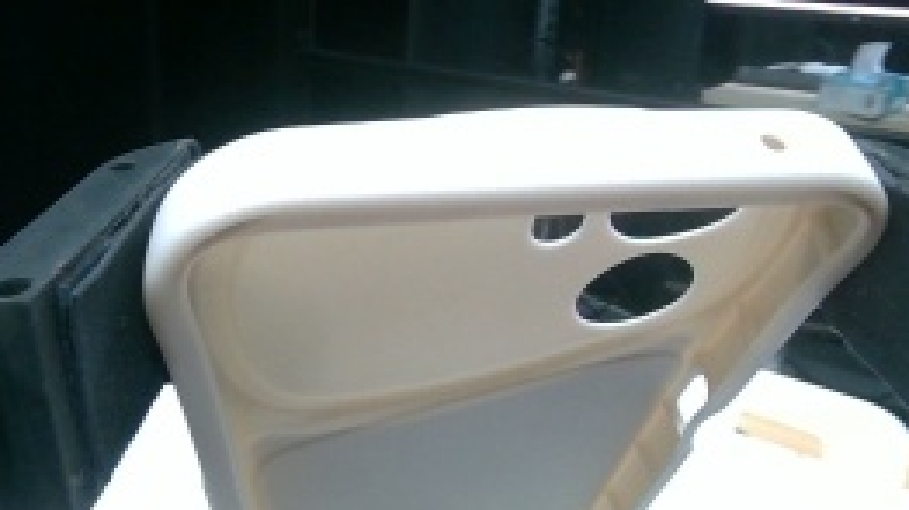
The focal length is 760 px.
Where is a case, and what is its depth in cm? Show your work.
Pixel: (473, 296)
Opposite edges: (161, 341), (782, 341)
Size in pixels = 782 - 161 = 621 px
Physical size: about 7.6 cm
Depth = focal length * physical size / size in pixels = 760 * 7.6 / 621 = 9.3 cm
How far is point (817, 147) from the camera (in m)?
0.082
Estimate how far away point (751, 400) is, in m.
0.350
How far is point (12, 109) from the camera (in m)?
1.252
